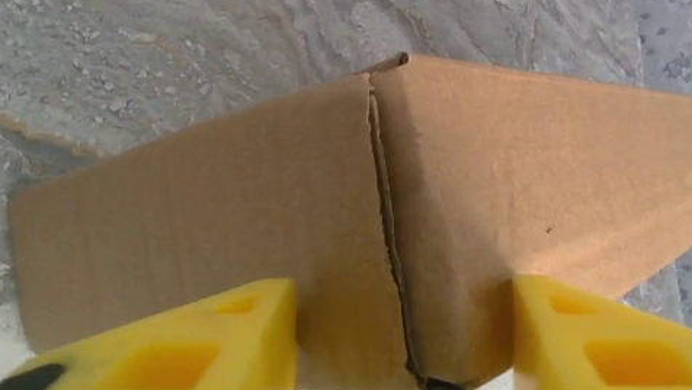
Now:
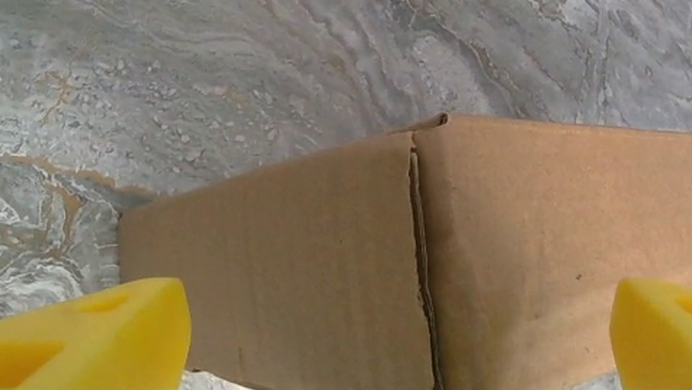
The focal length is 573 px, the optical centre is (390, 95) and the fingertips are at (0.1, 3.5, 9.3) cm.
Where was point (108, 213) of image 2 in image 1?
[18, 162]
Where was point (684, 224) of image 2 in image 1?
[636, 174]
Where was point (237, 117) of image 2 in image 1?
[167, 67]
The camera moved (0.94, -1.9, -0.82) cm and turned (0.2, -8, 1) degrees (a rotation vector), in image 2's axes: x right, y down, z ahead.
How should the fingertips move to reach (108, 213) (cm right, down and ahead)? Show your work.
In image 1: (18, 162)
Lens distortion: small
Corrected for the turn = (18, 162) rotated by (-0.2, 8, -1) degrees = (124, 164)
Disparity in y = 164 − 213 = -49 px
Pixels from centre = 164 − 95 = 69 px
Depth = (focal length × move down − pixels from centre × move ahead) ÷ disparity = (573 × (-1.9) − 69 × (-0.82)) ÷ (-49) = (-1088.7 − (-56.58)) ÷ (-49) = -1032.12 ÷ (-49) = 21.1 cm
Right of the camera ≈ -10.6 cm
Down from the camera ≈ 4.4 cm
Offset = (right, down, depth) − fingertips = (-10.6, 4.4, 21.1) − (0.1, 3.5, 9.3) = (-10.7, 0.9, 11.8) cm
Is that point where the fingertips would close? no
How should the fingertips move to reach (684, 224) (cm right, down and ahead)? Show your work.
In image 1: (636, 174)
Lens distortion: small
Corrected for the turn = (636, 174) rotated by (-0.2, 8, -1) degrees = (739, 177)
Disparity in x = 739 − 684 = 55 px
Pixels from centre = 739 − 390 = 349 px
Depth = (focal length × move right − pixels from centre × move ahead) ÷ disparity = (573 × 0.94 − 349 × (-0.82)) ÷ 55 = (538.62 − (-286.18)) ÷ 55 = 824.8 ÷ 55 = 15.0 cm
Right of the camera = (x − centre x) × depth ÷ focal length = (684 − 390) × 15.0 ÷ 573 = 7.7 cm
Down from the camera = (y − centre y) × depth ÷ focal length = (224 − 95) × 15.0 ÷ 573 = 3.4 cm
Offset = (right, down, depth) − fingertips = (7.7, 3.4, 15.0) − (0.1, 3.5, 9.3) = (7.6, -0.1, 5.7) cm
Is that point where the fingertips would close? no
